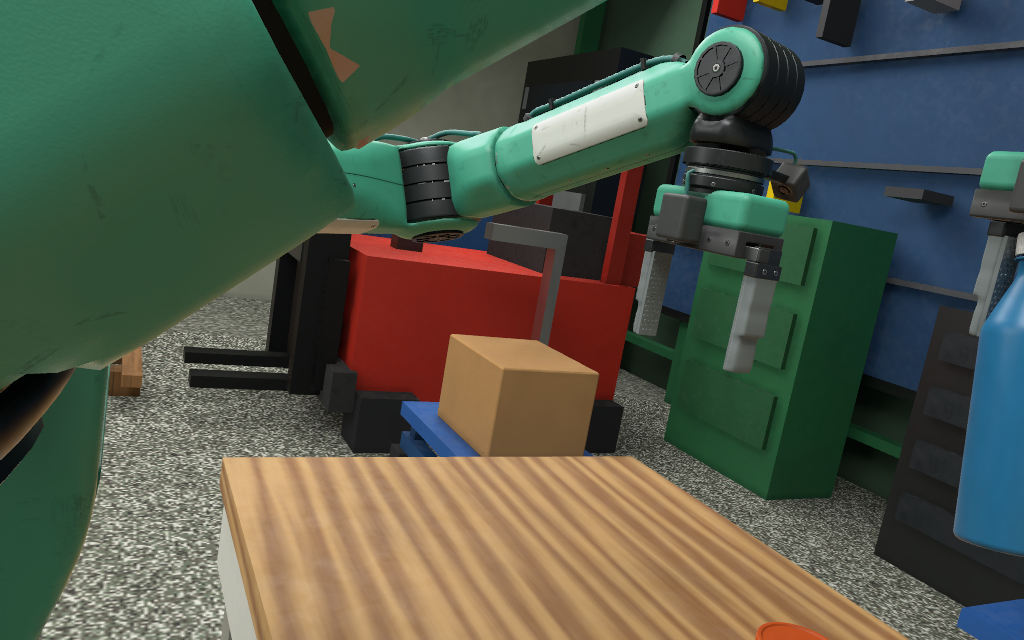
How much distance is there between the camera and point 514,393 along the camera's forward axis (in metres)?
2.781

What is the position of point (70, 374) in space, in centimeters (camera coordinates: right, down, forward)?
(-8.6, 1.1, 14.9)

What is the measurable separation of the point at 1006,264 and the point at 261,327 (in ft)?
19.476

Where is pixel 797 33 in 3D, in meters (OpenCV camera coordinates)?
(1.844, -1.850, 4.959)

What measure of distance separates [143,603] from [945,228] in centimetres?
395.4

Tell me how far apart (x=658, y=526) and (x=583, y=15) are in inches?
275.37

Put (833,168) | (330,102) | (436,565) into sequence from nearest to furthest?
1. (330,102)
2. (436,565)
3. (833,168)

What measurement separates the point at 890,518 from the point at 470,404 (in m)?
2.086

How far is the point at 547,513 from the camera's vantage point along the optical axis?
1285 millimetres

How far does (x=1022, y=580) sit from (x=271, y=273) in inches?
239.09

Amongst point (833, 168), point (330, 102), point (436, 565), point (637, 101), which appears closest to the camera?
point (330, 102)

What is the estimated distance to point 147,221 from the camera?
114 mm

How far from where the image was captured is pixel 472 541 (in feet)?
3.727

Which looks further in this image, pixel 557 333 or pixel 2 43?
pixel 557 333

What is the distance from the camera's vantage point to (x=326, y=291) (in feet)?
12.227

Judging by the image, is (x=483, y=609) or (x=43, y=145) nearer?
(x=43, y=145)

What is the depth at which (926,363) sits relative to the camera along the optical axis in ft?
11.328

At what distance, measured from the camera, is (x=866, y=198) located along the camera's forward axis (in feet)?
14.429

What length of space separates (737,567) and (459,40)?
3.970 ft

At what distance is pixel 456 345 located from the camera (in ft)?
10.230

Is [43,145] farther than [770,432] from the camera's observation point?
No

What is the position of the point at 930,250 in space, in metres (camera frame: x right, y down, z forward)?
(2.194, -0.364, 4.025)

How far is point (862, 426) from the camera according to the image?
4.634 meters
